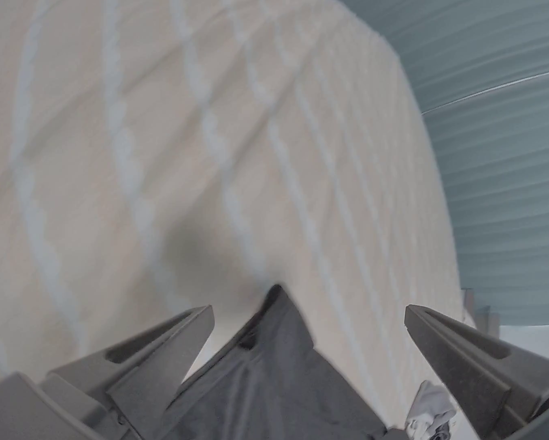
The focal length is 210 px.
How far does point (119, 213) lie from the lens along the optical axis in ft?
0.429

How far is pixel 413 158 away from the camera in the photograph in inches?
21.28

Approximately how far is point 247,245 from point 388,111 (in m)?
0.531

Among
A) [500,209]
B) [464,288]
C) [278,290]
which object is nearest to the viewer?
[278,290]

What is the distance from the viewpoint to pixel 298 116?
0.249 metres

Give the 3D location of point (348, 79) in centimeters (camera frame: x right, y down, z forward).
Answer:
(14.1, -28.2, 35.2)

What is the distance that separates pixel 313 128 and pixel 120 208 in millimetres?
234

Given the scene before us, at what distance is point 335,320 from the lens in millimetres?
244

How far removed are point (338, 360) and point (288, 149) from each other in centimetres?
27.4

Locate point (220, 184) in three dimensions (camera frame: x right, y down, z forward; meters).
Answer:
(-0.047, -0.029, 0.177)

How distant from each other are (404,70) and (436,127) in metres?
0.409

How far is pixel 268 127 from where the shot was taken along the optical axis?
216 millimetres

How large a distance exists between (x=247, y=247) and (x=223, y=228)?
0.028 meters

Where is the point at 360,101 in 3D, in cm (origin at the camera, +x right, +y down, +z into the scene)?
(17.1, -24.2, 36.8)

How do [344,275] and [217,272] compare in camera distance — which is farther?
[344,275]

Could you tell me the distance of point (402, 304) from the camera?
14.49 inches

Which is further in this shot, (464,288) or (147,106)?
(464,288)

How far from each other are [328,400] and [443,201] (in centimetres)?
97.9

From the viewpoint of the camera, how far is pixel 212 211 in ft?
0.563

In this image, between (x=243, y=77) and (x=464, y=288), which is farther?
(x=464, y=288)

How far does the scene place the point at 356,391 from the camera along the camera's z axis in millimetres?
253

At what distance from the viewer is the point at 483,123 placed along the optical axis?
73.8cm

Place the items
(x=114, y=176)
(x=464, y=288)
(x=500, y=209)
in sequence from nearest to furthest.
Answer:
(x=114, y=176), (x=500, y=209), (x=464, y=288)
